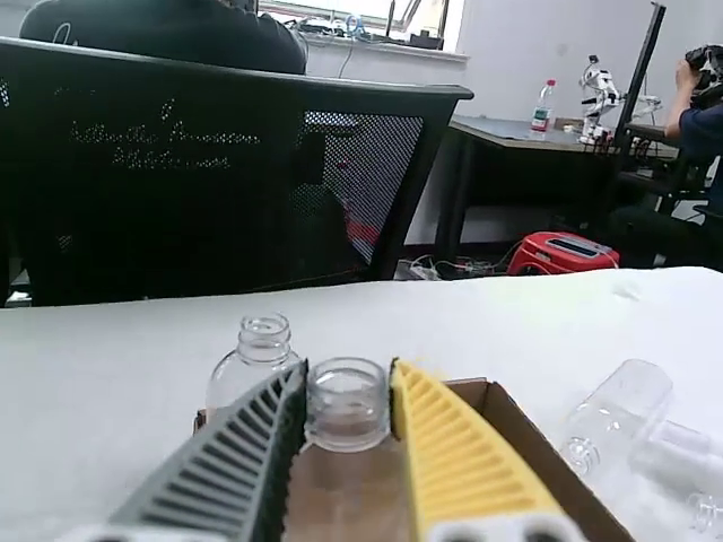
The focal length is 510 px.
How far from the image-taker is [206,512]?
0.262ft
